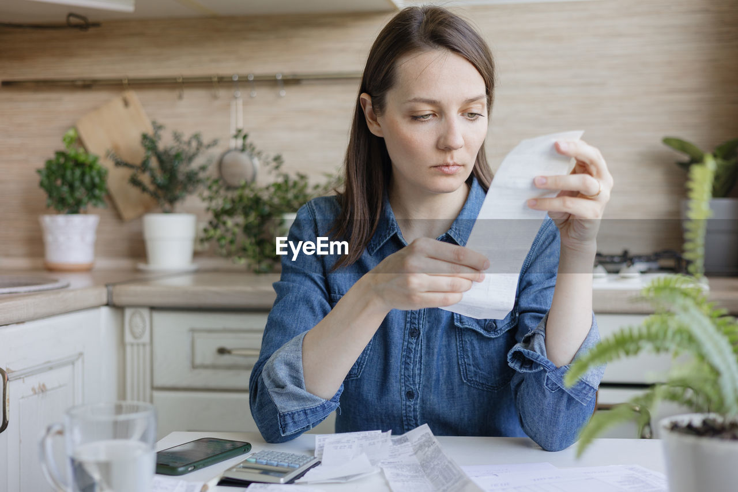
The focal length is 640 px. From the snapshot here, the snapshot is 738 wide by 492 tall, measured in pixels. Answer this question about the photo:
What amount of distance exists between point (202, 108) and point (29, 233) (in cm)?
74

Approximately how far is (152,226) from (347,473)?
1.48m

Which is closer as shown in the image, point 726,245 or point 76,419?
point 76,419

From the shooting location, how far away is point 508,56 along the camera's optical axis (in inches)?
78.4

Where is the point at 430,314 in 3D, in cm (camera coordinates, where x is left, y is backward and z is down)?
(-11, -113, 12)

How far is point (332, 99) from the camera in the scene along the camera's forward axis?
6.82 ft

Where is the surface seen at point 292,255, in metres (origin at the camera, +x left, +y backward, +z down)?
(0.14, -1.16, 0.02)

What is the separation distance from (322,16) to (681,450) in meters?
1.85

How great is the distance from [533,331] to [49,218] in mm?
1617

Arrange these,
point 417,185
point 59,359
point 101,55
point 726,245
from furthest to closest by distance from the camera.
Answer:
1. point 101,55
2. point 726,245
3. point 59,359
4. point 417,185

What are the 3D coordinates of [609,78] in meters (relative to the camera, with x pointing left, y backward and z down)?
(-0.73, -1.95, -0.51)

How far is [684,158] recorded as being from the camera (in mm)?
1934

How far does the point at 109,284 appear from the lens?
5.34ft

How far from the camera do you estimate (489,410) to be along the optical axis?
1.10 meters

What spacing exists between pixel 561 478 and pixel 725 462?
29cm

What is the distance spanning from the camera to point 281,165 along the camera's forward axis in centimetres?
209

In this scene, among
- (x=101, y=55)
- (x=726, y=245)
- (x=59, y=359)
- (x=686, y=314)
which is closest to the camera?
(x=686, y=314)

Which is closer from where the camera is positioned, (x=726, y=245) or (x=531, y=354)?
(x=531, y=354)

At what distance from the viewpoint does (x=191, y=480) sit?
0.71 m

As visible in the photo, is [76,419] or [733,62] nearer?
[76,419]

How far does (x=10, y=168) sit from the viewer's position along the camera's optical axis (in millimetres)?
2215

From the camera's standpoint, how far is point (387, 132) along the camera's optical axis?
3.58ft

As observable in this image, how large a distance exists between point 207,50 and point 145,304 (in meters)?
0.94
